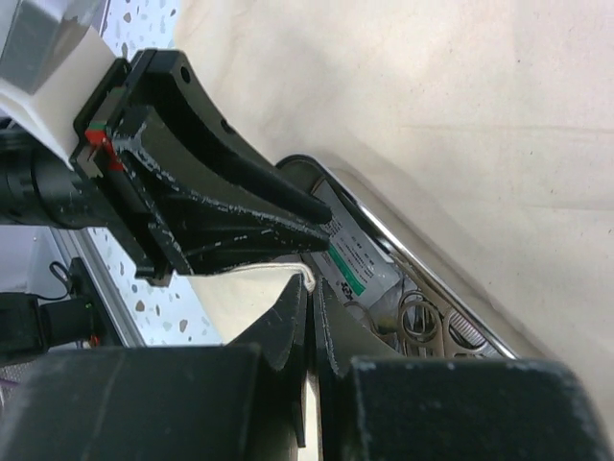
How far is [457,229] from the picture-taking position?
0.218 meters

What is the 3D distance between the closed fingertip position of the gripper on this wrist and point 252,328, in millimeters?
62

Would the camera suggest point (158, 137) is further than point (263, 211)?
No

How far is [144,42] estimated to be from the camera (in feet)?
1.424

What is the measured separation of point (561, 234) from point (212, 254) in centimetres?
18.2

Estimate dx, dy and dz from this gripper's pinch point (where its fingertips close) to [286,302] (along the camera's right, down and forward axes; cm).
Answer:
(-0.7, 0.1, -4.1)

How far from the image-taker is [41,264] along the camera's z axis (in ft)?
2.414

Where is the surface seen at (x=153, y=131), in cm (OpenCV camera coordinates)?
(-6.3, -4.1, 14.7)

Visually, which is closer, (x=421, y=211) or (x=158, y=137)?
(x=158, y=137)

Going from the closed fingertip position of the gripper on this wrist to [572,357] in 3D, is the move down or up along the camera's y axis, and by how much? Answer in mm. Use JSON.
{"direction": "down", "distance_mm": 42}

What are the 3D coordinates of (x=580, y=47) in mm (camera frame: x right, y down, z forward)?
(125, -89, 175)

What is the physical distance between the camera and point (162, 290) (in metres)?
0.444

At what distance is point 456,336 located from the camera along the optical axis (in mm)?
212

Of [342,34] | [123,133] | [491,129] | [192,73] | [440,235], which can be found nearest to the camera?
[123,133]

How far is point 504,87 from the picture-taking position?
19.7 cm

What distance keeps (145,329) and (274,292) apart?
25.3 centimetres

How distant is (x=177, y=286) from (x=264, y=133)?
20.9 cm

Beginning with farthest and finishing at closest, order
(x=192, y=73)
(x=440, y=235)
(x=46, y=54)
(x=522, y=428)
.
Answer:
(x=440, y=235)
(x=192, y=73)
(x=46, y=54)
(x=522, y=428)

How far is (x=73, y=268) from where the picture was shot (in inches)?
23.20

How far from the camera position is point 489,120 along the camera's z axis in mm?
203

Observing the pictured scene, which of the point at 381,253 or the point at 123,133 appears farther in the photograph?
the point at 381,253

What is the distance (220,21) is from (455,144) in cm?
25.5

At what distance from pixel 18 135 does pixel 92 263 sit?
44.5 cm

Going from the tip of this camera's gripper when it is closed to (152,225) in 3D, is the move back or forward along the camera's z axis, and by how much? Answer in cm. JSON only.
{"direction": "forward", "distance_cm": 2.6}

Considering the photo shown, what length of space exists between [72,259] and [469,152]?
2.019ft

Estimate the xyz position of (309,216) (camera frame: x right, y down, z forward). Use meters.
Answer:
(-0.003, -0.012, 0.221)

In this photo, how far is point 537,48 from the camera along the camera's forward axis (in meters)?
0.187
